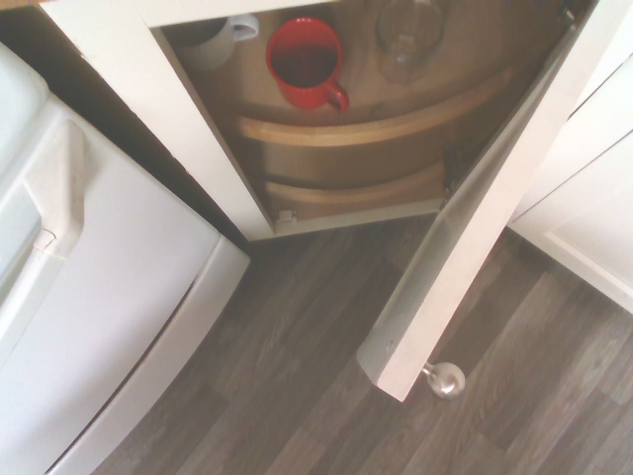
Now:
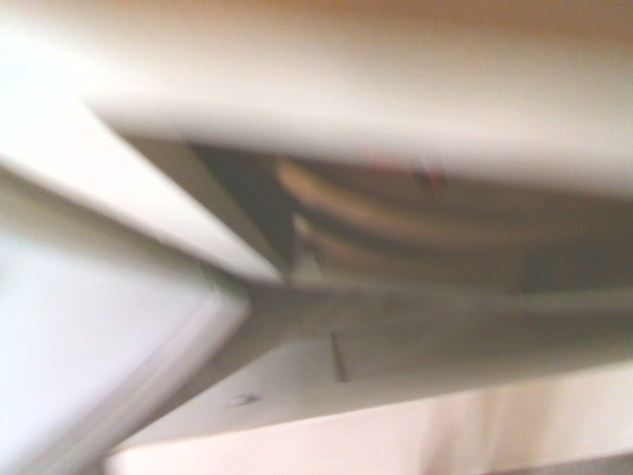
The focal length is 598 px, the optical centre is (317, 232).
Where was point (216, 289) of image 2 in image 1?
[222, 236]
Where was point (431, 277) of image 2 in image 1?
[382, 204]
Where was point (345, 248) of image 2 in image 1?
[311, 196]
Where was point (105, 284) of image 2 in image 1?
[153, 197]
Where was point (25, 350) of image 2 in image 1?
[118, 240]
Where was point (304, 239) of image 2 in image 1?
[279, 200]
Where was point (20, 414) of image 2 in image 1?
[117, 306]
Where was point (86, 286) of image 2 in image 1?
[144, 195]
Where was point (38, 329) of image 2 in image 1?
[123, 223]
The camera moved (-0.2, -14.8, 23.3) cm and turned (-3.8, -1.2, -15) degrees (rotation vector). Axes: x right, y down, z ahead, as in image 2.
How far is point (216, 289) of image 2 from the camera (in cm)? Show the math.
In image 1: (222, 236)
Lens distortion: small
With the camera's turn undone = (222, 236) rotated by (3.8, 1.2, 15) degrees = (242, 174)
Parallax in y = 174 - 289 = -115 px
Pixels from centre = 174 - 232 = -58 px
Depth = (focal length * move down - pixels from centre * move ahead) / parallax = (598 * (-14.8) - (-58) * 23.3) / (-115) = (-8850.4 - (-1351.4)) / (-115) = -7499 / (-115) = 65.2 cm
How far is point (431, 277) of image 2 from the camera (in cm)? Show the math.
In image 1: (382, 204)
Lens distortion: small
With the camera's turn undone = (382, 204) rotated by (3.8, 1.2, 15) degrees = (405, 184)
Parallax in y = 184 - 277 = -93 px
Pixels from centre = 184 - 232 = -48 px
Depth = (focal length * move down - pixels from centre * move ahead) / parallax = (598 * (-14.8) - (-48) * 23.3) / (-93) = (-8850.4 - (-1118.4)) / (-93) = -7732 / (-93) = 83.1 cm
